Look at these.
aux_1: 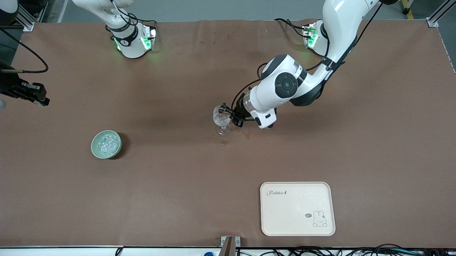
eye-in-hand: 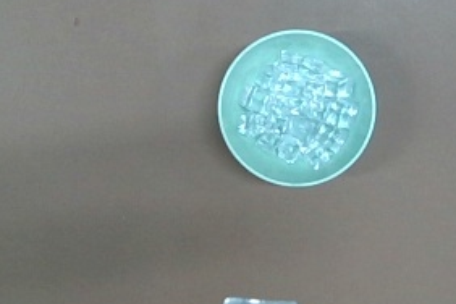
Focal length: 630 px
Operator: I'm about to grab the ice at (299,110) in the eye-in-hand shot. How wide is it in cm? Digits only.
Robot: 9.7
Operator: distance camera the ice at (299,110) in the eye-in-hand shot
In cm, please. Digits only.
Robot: 56.1
